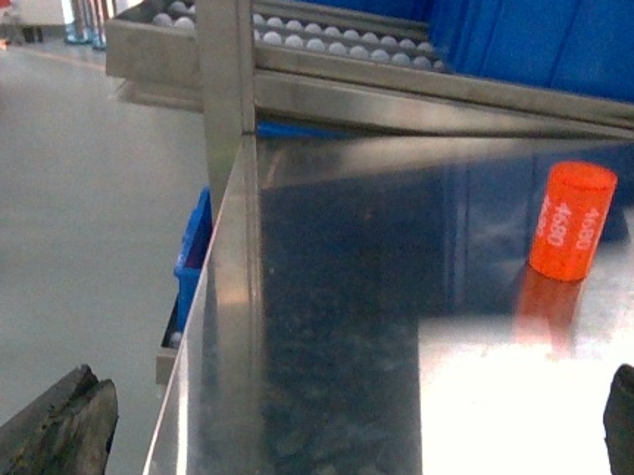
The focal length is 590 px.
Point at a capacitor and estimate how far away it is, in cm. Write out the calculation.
Pixel: (571, 219)
Edges: (550, 279), (588, 163)
Span in the image = sqrt((588 - 550)^2 + (279 - 163)^2) = 122 px
Actual span ≈ 9.5 cm
Distance from the camera = focal length * actual span / span in the image = 590 * 9.5 / 122 = 45.9 cm
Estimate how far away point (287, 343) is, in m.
0.395
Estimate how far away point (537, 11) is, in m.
0.780
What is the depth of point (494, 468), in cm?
30.8
